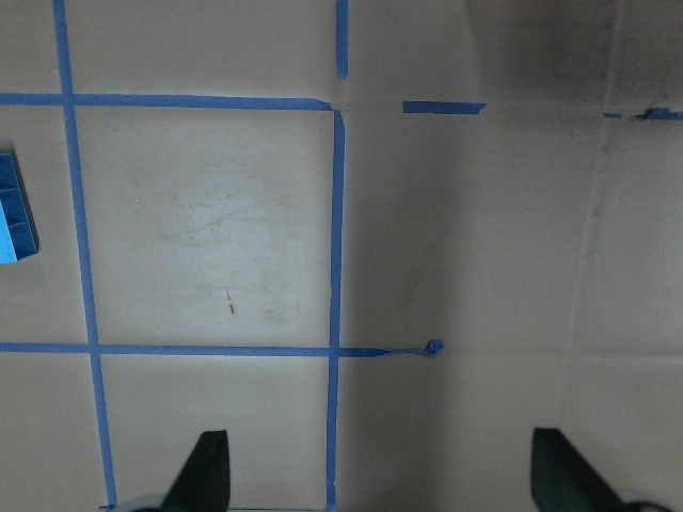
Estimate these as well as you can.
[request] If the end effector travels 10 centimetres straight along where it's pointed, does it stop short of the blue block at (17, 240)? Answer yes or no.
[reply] Yes
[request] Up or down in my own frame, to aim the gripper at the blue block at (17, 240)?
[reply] Up
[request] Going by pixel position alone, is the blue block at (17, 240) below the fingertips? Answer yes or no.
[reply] No
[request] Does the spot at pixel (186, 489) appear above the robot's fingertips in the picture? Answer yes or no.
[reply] No
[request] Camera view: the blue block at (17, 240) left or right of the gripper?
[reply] Left
